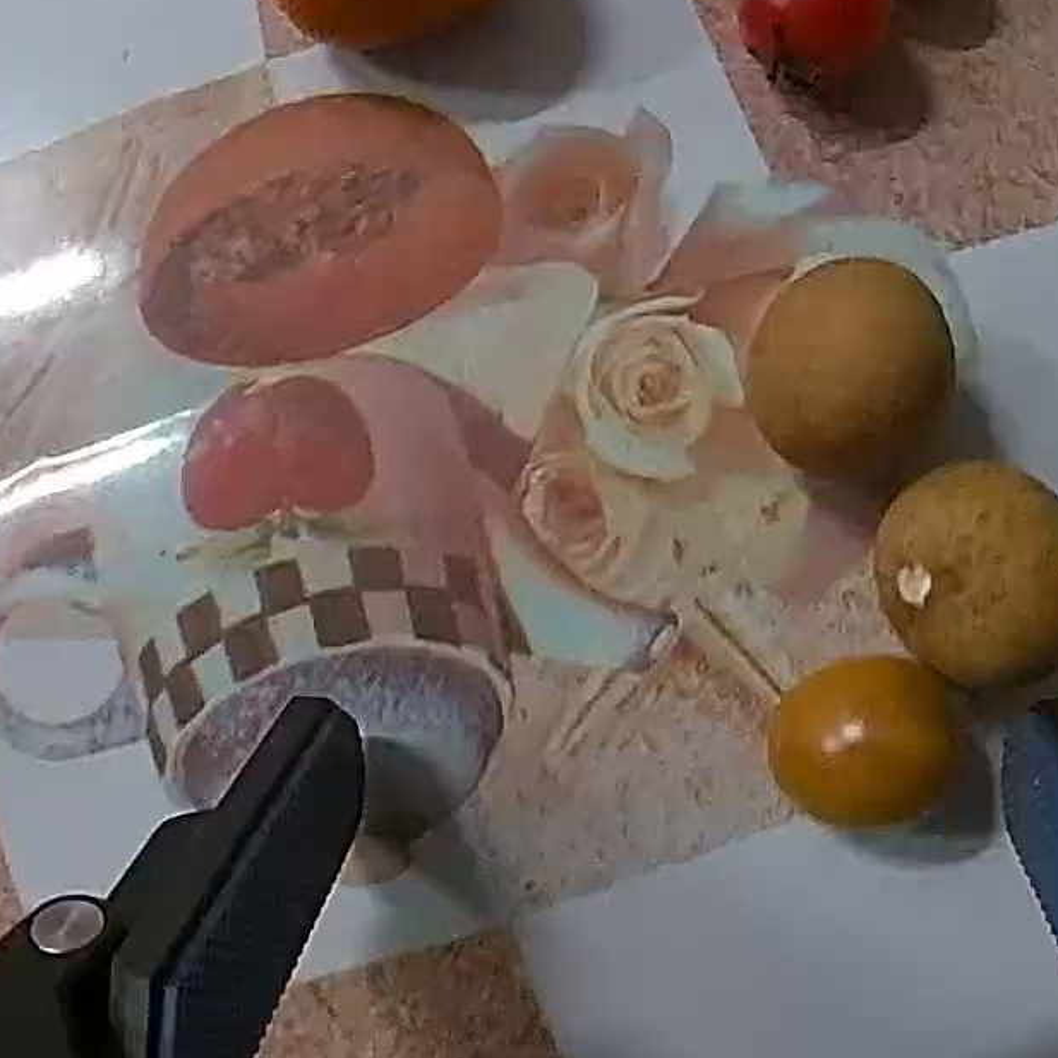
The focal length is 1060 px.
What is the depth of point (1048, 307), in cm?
14.5
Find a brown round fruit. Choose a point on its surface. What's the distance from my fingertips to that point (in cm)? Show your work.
Where the fingertips would meet: at (679, 707), depth ≈ 13.1 cm
Brown round fruit: at (979, 558), depth ≈ 11.3 cm
Ahead = object depth - fingertip depth = 11.3 - 13.1 = -1.8 cm
Right of the fingertips ≈ 3.3 cm
Down from the fingertips ≈ -2.1 cm
Straight-line distance = sqrt(ahead^2 + right^2 + down^2) = sqrt((-1.8)^2 + 3.3^2 + (-2.1)^2) = 4.3 cm
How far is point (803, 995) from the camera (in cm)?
11.7
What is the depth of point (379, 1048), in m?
0.11
